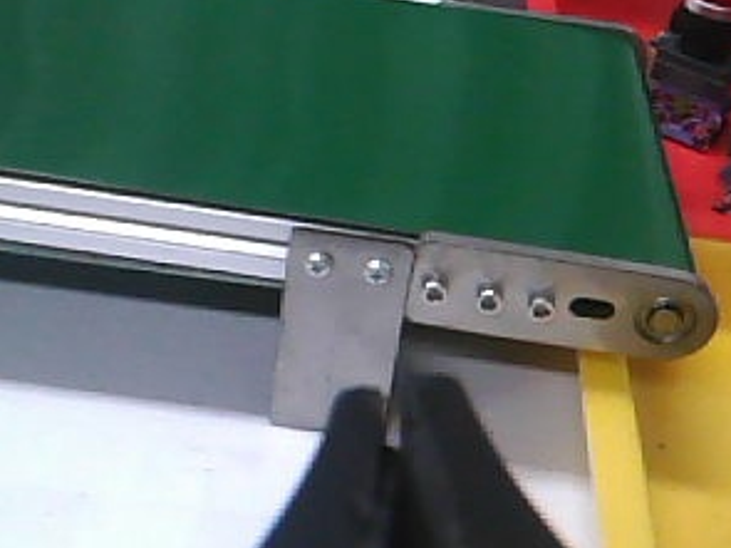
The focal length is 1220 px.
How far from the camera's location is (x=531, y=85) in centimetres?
40.1

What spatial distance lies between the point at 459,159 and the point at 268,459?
101mm

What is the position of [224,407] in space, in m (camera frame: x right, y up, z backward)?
(-0.041, -0.039, -0.364)

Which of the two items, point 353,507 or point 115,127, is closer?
point 353,507

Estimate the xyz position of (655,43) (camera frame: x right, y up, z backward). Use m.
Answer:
(0.122, 0.097, -0.507)

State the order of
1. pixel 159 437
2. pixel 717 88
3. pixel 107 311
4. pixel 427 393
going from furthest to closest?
1. pixel 717 88
2. pixel 107 311
3. pixel 159 437
4. pixel 427 393

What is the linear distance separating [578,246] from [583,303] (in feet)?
0.053

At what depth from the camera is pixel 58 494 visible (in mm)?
331

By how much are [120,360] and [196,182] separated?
0.074m

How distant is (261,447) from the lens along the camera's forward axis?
0.353 meters

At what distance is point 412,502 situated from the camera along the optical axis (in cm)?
9.2

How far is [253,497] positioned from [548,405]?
0.319ft

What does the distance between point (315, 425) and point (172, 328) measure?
2.41 inches

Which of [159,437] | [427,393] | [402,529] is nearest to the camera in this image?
[402,529]

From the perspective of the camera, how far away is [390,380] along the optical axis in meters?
0.347

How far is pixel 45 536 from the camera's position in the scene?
320mm

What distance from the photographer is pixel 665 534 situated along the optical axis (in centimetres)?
34.4

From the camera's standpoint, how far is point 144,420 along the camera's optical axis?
356 millimetres

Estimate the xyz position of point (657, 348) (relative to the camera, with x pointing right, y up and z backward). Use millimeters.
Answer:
(79, -20, -331)

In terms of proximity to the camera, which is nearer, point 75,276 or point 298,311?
point 298,311

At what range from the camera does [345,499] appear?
0.092 metres

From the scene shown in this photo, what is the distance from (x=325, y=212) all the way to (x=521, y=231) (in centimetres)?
5.3

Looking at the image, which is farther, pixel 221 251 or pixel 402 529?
pixel 221 251
